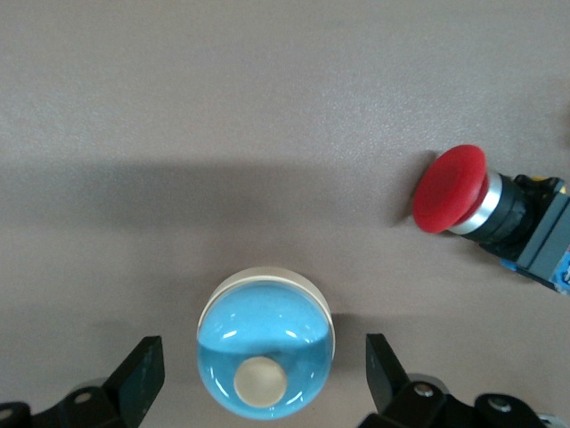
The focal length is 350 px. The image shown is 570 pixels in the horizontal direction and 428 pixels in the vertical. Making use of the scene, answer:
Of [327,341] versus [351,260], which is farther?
[351,260]

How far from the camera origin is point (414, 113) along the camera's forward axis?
15.3 centimetres

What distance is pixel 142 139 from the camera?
0.156m

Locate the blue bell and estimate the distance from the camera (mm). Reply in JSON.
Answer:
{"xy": [264, 356], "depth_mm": 131}

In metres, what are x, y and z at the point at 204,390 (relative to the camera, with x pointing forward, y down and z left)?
(0.174, 0.089, 0.042)

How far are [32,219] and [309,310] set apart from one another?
136mm

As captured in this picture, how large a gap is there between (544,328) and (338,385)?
10.5cm

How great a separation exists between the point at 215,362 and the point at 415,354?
0.099 meters

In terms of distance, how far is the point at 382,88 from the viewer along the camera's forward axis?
0.151m

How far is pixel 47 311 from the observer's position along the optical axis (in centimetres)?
16.8

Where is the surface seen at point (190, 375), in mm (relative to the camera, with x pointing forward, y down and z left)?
(173, 81, 49)

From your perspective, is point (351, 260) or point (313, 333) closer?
point (313, 333)

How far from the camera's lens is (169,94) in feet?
0.500

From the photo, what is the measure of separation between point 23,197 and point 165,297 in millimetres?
81

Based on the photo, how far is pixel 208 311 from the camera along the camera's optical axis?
0.145 m

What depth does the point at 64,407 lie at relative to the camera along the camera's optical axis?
100 millimetres

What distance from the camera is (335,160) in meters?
0.156
